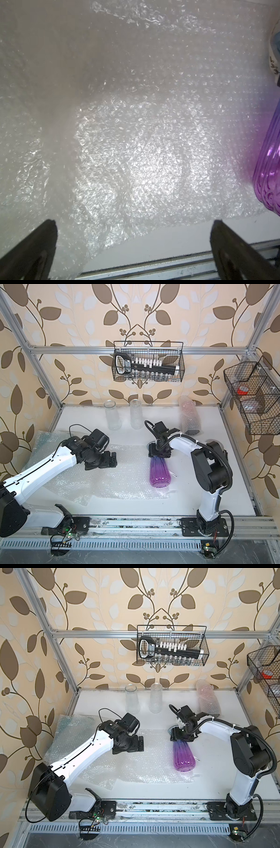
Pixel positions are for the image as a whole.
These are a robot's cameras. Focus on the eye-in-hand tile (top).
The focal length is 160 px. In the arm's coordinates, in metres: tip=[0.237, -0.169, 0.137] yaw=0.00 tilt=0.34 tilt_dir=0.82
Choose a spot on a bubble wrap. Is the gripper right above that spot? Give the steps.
Bubble wrap: at (128, 145)
Spot straight below the gripper: (112, 159)
Gap right in the picture ≈ 0.021 m
Gap up in the picture ≈ 0.017 m
Picture right, in the arm's axes = (cos(yaw), sin(yaw)) = (cos(0.00), sin(0.00)) = (1.000, 0.000)
Picture up, in the arm's axes = (-sin(yaw), cos(yaw)) = (0.000, 1.000)
Move = gap right * picture right + gap up * picture up = 0.021 * (1.000, 0.000) + 0.017 * (0.000, 1.000) = (0.021, 0.017) m
Target = tip + move = (0.237, -0.169) + (0.021, 0.017) = (0.258, -0.152) m
Length of the move = sqrt(0.021^2 + 0.017^2) = 0.027 m
Lined up (within 0.02 m)? 0.027 >= 0.02, so no
